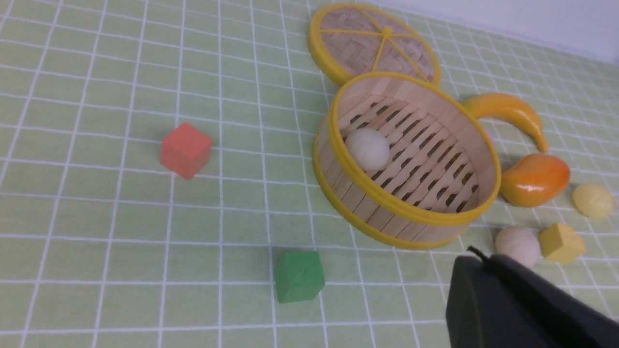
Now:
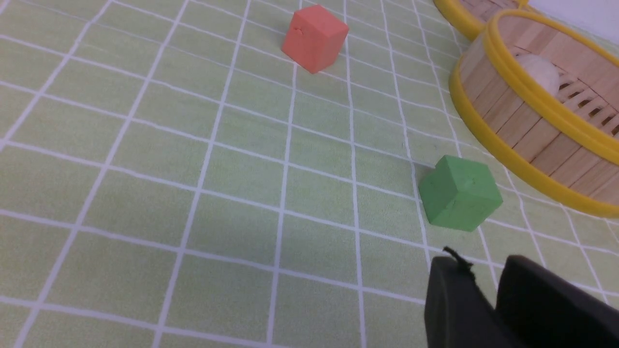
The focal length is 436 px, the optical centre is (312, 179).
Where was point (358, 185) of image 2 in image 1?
[223, 285]
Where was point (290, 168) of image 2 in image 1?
[167, 287]
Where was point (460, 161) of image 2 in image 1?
[296, 255]
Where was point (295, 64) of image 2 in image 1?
[172, 173]
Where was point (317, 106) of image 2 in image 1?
[192, 215]
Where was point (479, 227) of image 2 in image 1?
[320, 293]
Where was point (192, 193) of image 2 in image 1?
[92, 335]
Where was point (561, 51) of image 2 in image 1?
[409, 96]
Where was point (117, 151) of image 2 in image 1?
[33, 314]
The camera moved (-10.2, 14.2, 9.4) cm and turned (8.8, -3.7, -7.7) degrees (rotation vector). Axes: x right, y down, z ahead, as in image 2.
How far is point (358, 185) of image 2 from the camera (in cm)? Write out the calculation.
Same point in image 1: (223, 285)
Lens distortion: small
With the camera's turn undone = (223, 285) rotated by (-8.8, 3.7, 7.7) degrees = (230, 345)
Parallax in y = 345 - 185 = 160 px
Pixels from centre = 345 - 179 = 166 px
Depth = (focal length · move down - pixels from centre · move ahead) / parallax = (436 · 14.2 - 166 · 9.4) / 160 = (6191.2 - 1560.4) / 160 = 4630.8 / 160 = 28.9 cm
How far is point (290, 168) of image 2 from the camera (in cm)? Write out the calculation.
Same point in image 1: (167, 287)
Lens distortion: small
With the camera's turn undone = (167, 287) rotated by (-8.8, 3.7, 7.7) degrees = (174, 339)
Parallax in y = 339 - 168 = 171 px
Pixels from centre = 339 - 179 = 160 px
Depth = (focal length · move down - pixels from centre · move ahead) / parallax = (436 · 14.2 - 160 · 9.4) / 171 = (6191.2 - 1504) / 171 = 4687.2 / 171 = 27.4 cm
